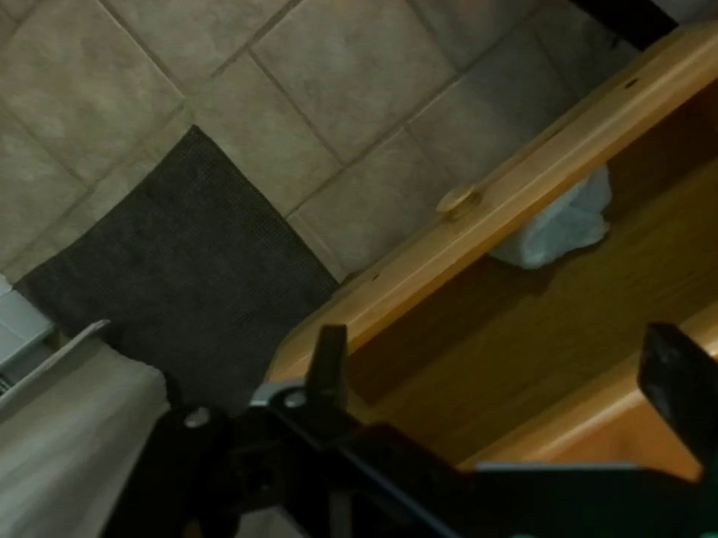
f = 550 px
How much distance lies between the drawer at (630, 291) and the surface at (641, 379), point to point in inches? Round it. Digits only.
Answer: 19
From where the camera sits, does the surface at (480, 78) lie nearer than the drawer at (630, 291)? Return a boolean.
Answer: false
What's the distance from my viewpoint to the surface at (268, 339) in inches? Round it. Digits only.
Answer: 54
Which of the two, the surface at (641, 379) or the surface at (108, 465), is further from the camera?
Answer: surface at (108, 465)
I want to know how far the surface at (196, 428) is from the camera. In inches, please. Round it. Digits only.
Answer: 4
Range to the surface at (37, 311) in inches? Round it. Digits only.
Answer: 54
